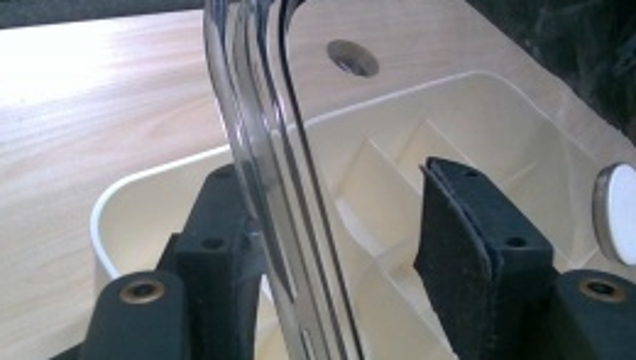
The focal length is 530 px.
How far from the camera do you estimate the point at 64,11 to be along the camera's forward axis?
1313 millimetres

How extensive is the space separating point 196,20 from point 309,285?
1.178ft

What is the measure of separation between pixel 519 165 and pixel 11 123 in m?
0.26

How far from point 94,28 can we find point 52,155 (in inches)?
4.70

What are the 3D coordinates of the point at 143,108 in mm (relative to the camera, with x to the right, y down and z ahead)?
(-110, -45, 327)

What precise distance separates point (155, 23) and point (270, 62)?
1.093 feet

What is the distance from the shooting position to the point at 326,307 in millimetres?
88

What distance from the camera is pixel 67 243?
0.25 metres

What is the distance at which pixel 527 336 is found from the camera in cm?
7.7

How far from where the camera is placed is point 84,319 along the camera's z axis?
23.2 centimetres

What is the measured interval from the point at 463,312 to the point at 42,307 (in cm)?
20.7

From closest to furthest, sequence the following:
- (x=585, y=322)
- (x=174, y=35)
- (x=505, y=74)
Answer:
(x=585, y=322), (x=505, y=74), (x=174, y=35)

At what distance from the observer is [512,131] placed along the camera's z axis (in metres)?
0.21

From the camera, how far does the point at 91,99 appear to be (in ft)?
1.03

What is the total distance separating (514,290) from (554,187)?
175 millimetres

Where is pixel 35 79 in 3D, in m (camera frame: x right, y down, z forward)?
(-0.169, -0.060, 0.307)

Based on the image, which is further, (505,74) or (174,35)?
(174,35)

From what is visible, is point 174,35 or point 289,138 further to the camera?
point 174,35

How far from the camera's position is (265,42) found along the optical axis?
85 mm

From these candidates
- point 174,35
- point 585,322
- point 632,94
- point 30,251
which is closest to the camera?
point 585,322

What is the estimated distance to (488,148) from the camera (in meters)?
0.20

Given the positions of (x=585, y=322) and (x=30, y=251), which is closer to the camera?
(x=585, y=322)

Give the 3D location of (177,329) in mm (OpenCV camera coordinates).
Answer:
(-16, 17, 60)
